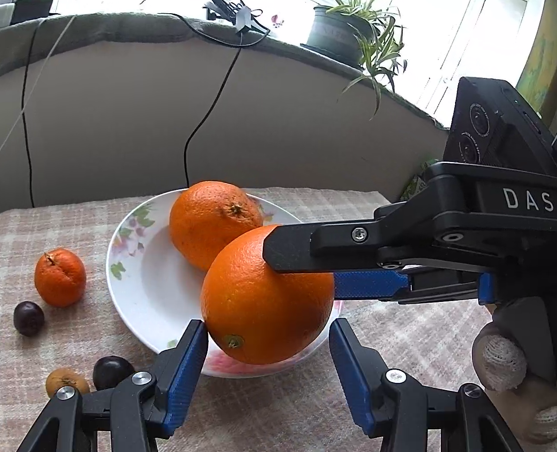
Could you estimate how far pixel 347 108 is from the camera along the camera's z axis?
498 millimetres

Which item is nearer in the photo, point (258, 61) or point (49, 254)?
point (49, 254)

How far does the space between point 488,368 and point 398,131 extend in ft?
2.131

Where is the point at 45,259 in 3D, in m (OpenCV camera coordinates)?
(-0.157, 0.017, 0.133)

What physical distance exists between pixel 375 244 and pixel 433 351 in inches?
9.12

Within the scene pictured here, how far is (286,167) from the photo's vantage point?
52.2cm

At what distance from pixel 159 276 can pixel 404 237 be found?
173 mm

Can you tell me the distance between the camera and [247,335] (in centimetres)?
10.0

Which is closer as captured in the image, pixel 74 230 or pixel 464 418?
pixel 464 418

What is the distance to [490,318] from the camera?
305 millimetres

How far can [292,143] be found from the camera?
1.617 feet

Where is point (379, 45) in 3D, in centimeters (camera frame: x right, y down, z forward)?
(16.0, -28.8, 34.0)

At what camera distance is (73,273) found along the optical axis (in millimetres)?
142

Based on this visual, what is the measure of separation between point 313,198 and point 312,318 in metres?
0.291

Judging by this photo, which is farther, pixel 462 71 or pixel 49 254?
pixel 462 71

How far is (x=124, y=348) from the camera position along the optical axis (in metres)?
0.144
